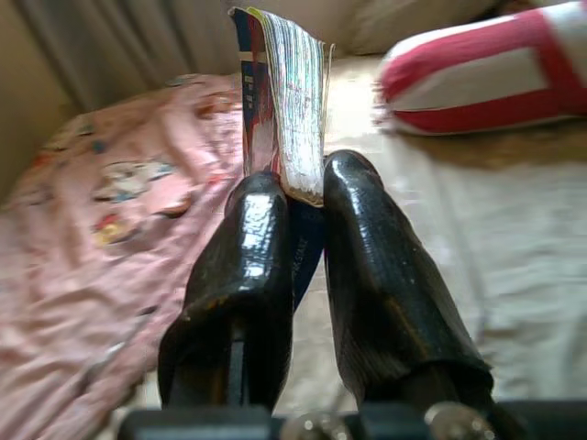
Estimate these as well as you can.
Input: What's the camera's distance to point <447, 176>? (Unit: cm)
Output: 67.6 centimeters
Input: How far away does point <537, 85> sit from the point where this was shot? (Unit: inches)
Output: 25.0 inches
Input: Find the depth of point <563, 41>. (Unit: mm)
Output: 608 millimeters
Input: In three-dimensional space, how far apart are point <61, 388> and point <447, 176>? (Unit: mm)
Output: 684 millimeters
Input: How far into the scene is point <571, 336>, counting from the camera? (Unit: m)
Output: 0.415 meters
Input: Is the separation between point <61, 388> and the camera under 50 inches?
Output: yes
